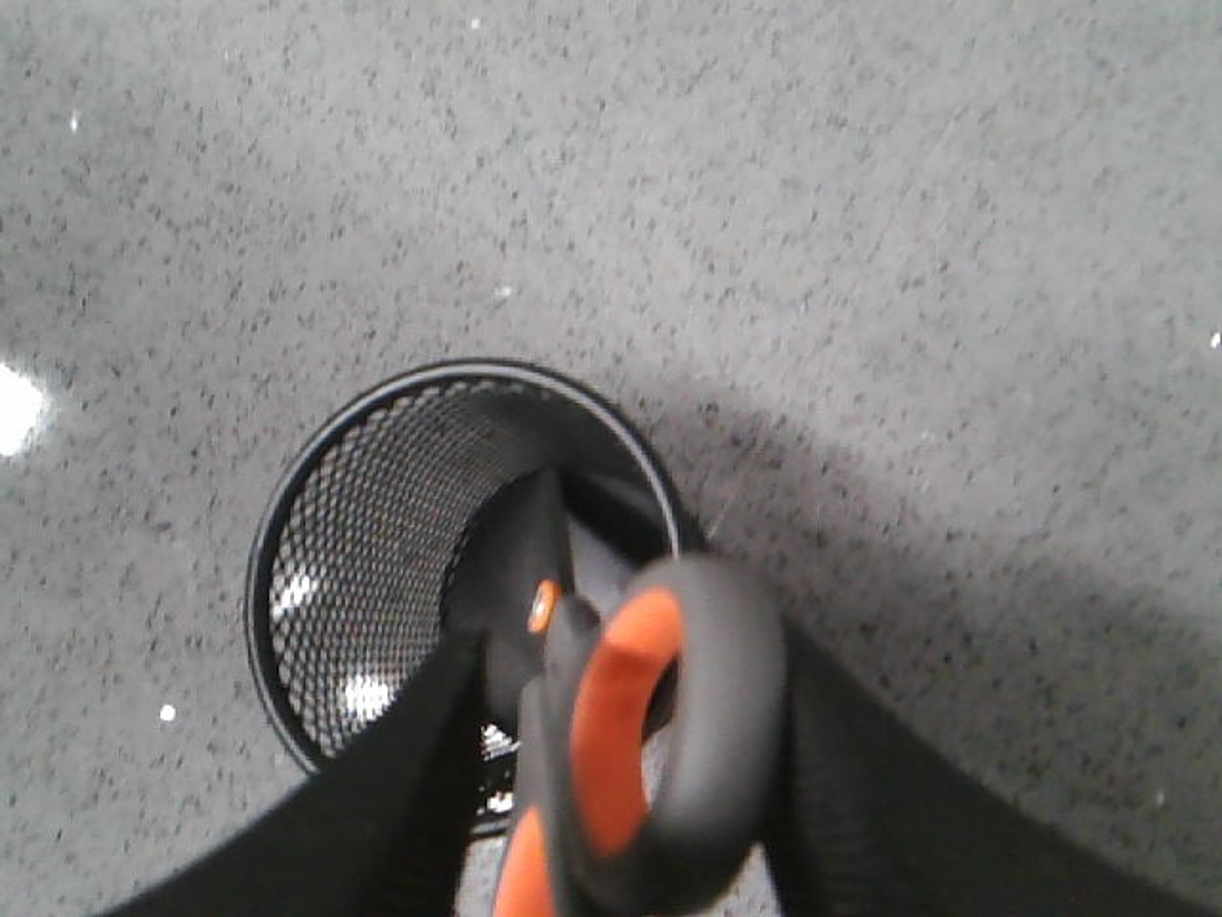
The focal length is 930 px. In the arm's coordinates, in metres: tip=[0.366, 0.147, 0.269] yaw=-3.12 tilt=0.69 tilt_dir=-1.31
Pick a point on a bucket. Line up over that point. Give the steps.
Bucket: pixel (382, 533)
Where the gripper would land: (630, 693)
Error right in the image ≈ -0.071 m
Error up in the image ≈ 0.042 m
Image right, in the arm's axes = (cos(yaw), sin(yaw)) = (cos(-3.12), sin(-3.12)) = (-1.000, -0.022)
Image up, in the arm's axes = (-sin(yaw), cos(yaw)) = (0.022, -1.000)
Move = error right · image right + error up · image up = -0.071 · (-1.000, -0.022) + 0.042 · (0.022, -1.000) = (0.072, -0.040) m
Goal = tip + move = (0.366, 0.147) + (0.072, -0.040) = (0.438, 0.107) m
Length of the move = √(0.072² + (-0.040)²) = 0.082 m
Lined up before moving (within 0.02 m)? 0.082 ≥ 0.02, so no
